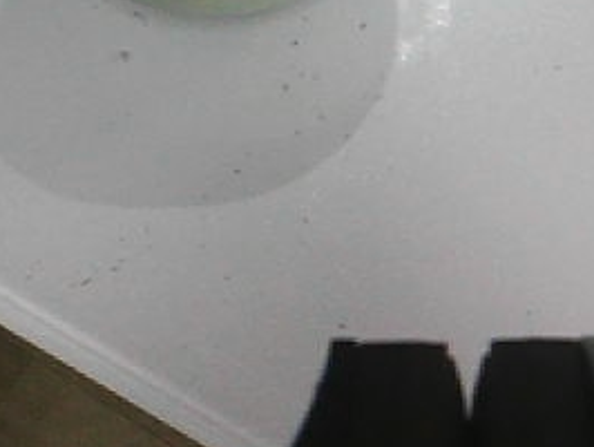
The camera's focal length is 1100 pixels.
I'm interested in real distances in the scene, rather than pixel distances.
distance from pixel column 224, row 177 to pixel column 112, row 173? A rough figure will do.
Around 0.04 meters, point to point.
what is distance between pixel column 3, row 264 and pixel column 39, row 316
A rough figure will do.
Roughly 0.02 meters.
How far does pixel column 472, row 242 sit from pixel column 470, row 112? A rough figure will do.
About 0.05 meters, straight-line.
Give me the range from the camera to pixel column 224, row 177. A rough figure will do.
Around 0.37 meters.
